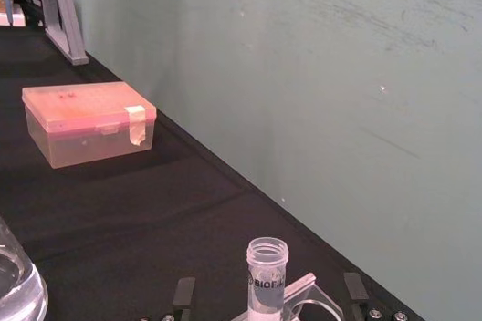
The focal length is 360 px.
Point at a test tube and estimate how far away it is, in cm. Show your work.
Position in the image: (267, 253)
Opposite edges: (248, 299), (283, 299)
Span in pixels = 283 - 248 = 35 px
Physical span: about 1.5 cm
Depth = focal length * physical span / span in pixels = 360 * 1.5 / 35 = 15.4 cm
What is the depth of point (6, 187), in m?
0.328
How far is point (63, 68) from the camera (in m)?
0.568
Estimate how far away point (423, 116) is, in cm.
60.5
